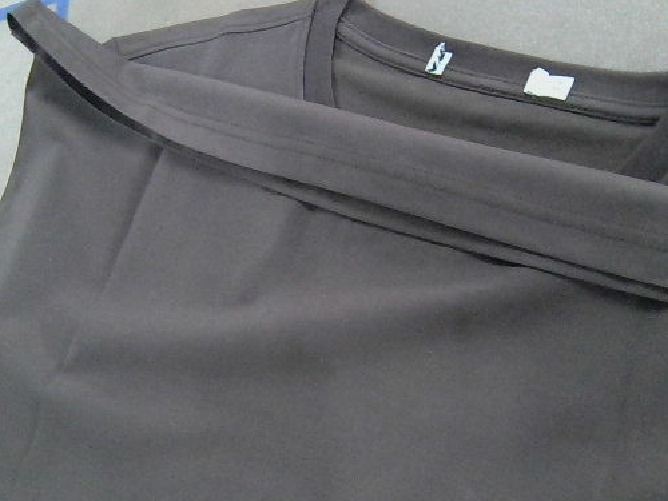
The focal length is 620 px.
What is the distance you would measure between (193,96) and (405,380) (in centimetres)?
19.7

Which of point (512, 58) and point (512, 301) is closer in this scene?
point (512, 301)

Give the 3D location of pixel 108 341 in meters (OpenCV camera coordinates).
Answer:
(-0.125, 0.050, 0.338)

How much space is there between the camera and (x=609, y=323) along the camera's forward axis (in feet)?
0.866

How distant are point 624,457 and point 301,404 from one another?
14.1 centimetres

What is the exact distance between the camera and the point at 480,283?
0.281 meters

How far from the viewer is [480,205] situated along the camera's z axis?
0.286 metres

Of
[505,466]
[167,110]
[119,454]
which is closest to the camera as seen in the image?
[505,466]

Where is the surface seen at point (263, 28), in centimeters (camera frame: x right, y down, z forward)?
(-3.9, -12.4, 34.9)

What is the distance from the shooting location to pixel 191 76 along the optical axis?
356 mm

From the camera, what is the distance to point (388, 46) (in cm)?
32.5

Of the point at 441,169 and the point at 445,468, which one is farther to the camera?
the point at 441,169

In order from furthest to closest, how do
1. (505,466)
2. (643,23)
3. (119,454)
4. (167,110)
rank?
(167,110), (119,454), (643,23), (505,466)

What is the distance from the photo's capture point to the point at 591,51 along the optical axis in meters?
0.292

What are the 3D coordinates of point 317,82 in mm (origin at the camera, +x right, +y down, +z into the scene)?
(-9, -89, 332)

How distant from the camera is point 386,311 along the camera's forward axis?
29.1 cm

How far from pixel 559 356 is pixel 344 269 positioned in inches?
4.16

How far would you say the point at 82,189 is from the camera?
1.212 feet

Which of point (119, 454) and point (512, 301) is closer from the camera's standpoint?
point (512, 301)

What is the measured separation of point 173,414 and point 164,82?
19.0 centimetres

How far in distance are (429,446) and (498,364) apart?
0.048m

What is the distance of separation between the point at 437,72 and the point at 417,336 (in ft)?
0.429

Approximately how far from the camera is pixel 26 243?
37.3 cm
